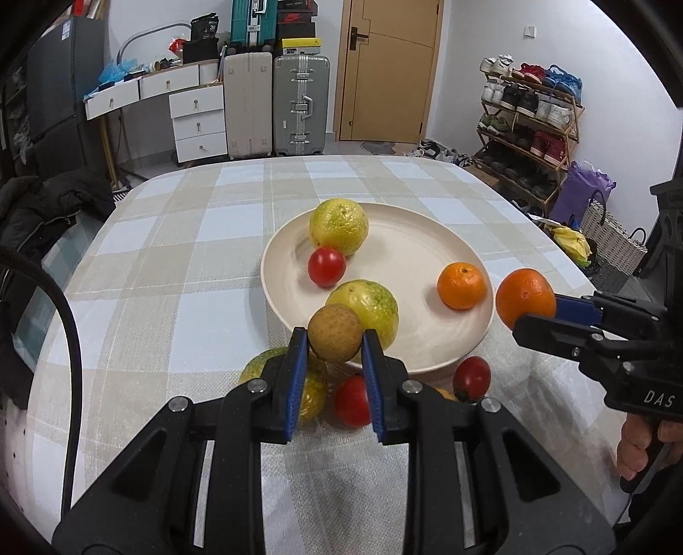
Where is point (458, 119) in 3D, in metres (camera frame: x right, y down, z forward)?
(1.484, -1.778, 2.518)

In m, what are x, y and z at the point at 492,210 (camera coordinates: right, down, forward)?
(0.325, -0.119, 0.460)

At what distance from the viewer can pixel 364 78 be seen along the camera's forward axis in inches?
97.45

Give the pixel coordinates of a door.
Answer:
[386, 68]

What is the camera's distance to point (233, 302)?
0.247 metres

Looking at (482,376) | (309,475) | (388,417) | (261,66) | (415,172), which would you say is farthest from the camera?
(261,66)

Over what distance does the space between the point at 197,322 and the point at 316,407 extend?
14.5cm

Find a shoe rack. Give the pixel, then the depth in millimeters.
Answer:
(529, 115), 1242 millimeters

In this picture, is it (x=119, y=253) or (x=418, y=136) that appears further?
(x=418, y=136)

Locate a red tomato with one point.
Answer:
(327, 267)

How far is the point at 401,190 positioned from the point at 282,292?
1.055ft

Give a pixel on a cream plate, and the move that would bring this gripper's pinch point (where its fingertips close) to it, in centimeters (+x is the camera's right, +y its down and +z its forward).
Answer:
(405, 239), offset (9.1, -7.1, 19.8)

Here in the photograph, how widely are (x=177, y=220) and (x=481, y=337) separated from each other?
0.420m

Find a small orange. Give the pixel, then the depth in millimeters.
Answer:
(461, 285), 234 millimeters

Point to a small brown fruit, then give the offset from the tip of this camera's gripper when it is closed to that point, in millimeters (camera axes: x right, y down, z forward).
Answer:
(335,333), offset (1, -4, -10)

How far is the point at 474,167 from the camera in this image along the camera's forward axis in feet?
6.590

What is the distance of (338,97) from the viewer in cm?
259.4

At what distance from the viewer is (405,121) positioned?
2975mm

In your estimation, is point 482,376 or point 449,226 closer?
point 482,376

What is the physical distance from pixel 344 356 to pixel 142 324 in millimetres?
219

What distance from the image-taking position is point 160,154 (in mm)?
2196

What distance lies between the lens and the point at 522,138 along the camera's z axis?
1436 mm

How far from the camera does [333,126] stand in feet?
9.324
